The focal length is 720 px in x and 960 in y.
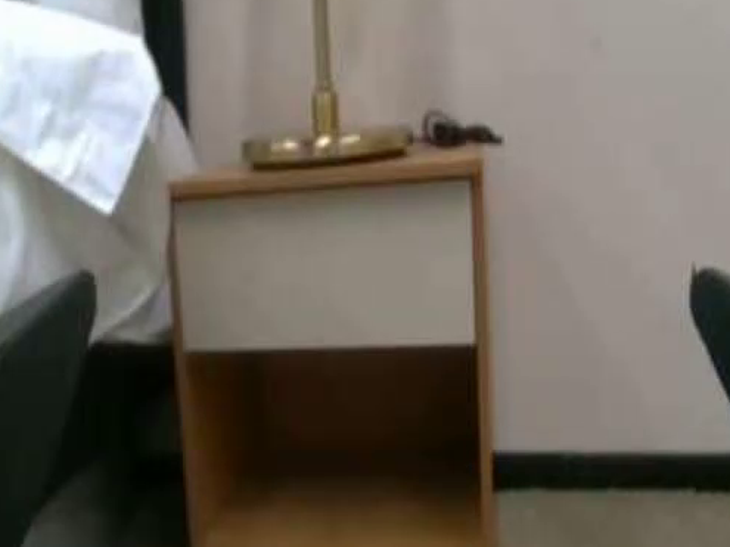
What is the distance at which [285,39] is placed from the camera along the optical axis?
3.826 ft

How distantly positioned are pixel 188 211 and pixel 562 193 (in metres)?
0.580

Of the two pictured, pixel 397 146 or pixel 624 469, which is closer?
pixel 397 146

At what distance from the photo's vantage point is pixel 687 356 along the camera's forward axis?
1.135 metres

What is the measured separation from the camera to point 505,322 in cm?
117.3

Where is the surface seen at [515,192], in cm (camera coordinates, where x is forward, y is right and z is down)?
(114.1, 23.3, -9.6)

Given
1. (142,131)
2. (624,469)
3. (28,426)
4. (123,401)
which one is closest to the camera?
(28,426)

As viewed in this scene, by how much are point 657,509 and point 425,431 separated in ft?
1.180

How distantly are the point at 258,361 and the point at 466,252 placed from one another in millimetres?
482

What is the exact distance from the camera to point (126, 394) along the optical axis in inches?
38.87

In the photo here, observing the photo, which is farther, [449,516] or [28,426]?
[449,516]

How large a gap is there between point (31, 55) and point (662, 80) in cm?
86.8

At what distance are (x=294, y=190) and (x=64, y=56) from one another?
29.2cm

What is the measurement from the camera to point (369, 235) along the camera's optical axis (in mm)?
845

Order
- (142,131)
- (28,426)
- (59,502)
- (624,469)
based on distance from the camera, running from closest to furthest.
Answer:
(28,426) → (142,131) → (59,502) → (624,469)

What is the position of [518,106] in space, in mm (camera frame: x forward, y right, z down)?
(1123, 234, -193)

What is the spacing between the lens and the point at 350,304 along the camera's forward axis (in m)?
0.861

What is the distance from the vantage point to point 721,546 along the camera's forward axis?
1017 mm

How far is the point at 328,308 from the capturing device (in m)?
0.867

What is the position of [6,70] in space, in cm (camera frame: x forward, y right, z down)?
(62.5, -32.0, -13.6)

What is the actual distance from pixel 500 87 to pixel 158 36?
0.542 m

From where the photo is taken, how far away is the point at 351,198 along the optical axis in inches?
33.13
